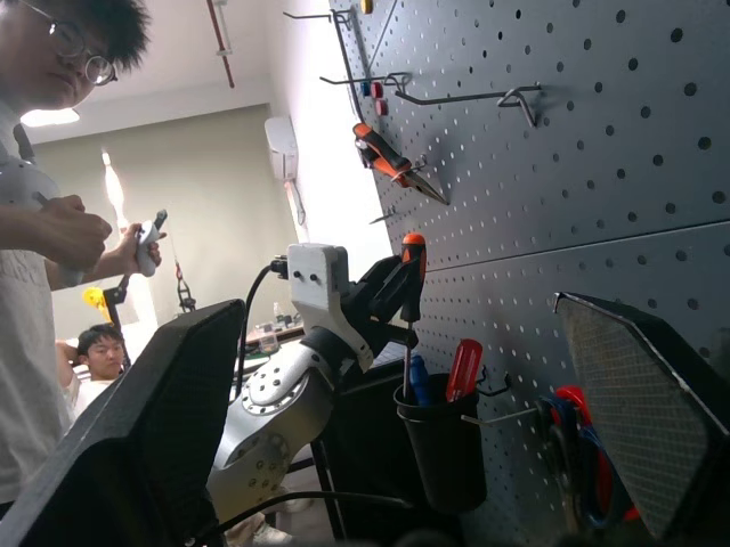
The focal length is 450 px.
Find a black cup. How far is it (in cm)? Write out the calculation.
Position in the image: (460, 447)
Edge pixels: (429, 377), (473, 508)
Apparent size = √((473 − 429)² + (508 − 377)²) = 138 px
Actual size ≈ 12.6 cm
Depth = focal length × actual size / apparent size = 450 × 12.6 / 138 = 41.1 cm
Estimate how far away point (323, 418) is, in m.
0.36
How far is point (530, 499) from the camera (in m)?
0.44
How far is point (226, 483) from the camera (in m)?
0.30
